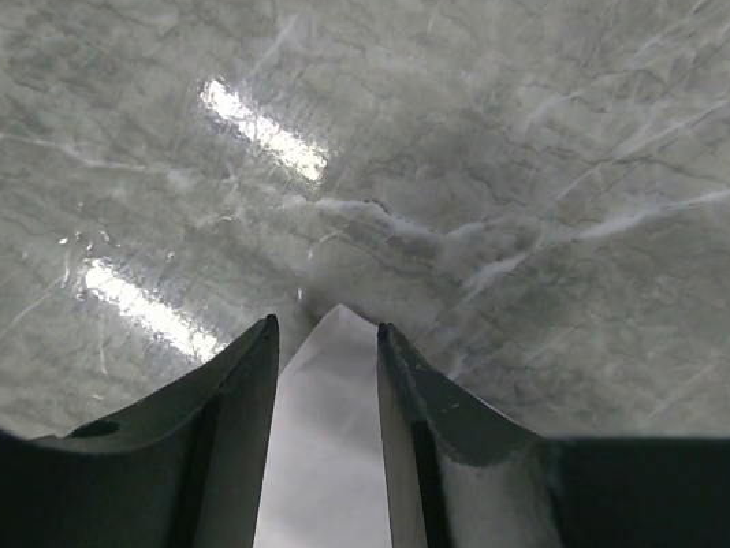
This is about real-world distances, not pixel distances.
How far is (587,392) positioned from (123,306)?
0.153 metres

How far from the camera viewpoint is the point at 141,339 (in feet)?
0.564

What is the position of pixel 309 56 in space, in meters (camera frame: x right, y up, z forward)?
(-0.017, 0.065, 0.158)

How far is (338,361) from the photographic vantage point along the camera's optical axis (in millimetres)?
173

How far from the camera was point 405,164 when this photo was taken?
163 millimetres

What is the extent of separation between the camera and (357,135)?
0.162 meters

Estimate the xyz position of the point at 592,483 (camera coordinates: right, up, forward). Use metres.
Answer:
(0.014, -0.012, 0.032)

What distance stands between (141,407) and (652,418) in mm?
161

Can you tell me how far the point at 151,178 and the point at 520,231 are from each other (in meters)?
0.116

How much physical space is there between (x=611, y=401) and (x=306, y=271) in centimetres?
10.7

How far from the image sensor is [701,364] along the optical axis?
0.570ft

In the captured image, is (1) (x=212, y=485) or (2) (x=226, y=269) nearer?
(1) (x=212, y=485)

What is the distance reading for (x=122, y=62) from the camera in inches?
6.22

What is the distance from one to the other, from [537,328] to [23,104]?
0.574ft

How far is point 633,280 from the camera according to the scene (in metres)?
0.169

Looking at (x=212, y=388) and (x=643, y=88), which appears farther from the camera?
(x=643, y=88)

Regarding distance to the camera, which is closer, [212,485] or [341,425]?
[212,485]

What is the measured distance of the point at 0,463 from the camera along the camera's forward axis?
3.6 centimetres

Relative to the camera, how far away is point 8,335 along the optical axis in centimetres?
17.2

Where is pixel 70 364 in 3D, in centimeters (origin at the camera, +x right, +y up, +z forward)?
(-9.8, -3.0, 17.3)

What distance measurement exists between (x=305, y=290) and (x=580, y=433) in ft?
0.345
